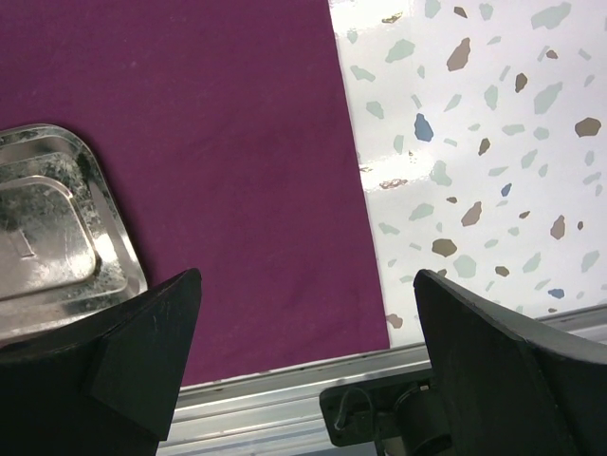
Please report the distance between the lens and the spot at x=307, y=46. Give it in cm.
25.1 cm
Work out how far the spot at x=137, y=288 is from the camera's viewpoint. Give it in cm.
31.3 cm
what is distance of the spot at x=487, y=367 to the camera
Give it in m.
0.090 m
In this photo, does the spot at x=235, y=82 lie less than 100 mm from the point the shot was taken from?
No
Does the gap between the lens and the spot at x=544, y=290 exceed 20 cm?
Yes
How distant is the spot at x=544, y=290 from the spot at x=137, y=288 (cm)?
35.3 cm
